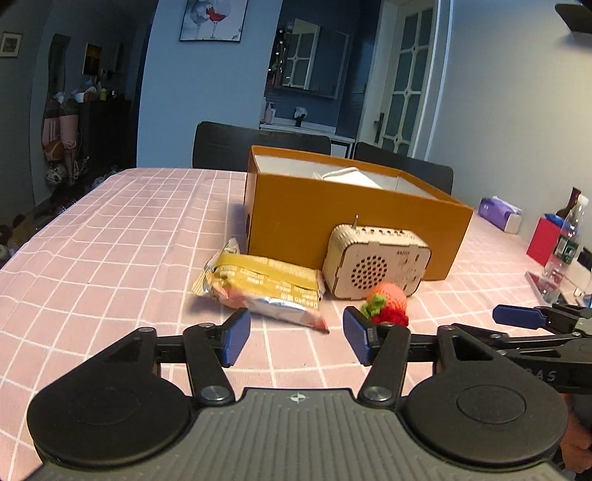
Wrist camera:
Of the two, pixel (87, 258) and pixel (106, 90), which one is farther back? Pixel (106, 90)
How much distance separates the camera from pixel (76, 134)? Approx. 187.6 centimetres
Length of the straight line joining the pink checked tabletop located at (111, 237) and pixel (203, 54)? Approx. 180.9 centimetres
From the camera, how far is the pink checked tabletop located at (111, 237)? Approx. 31.3 centimetres
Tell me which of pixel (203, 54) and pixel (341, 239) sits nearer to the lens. Pixel (341, 239)
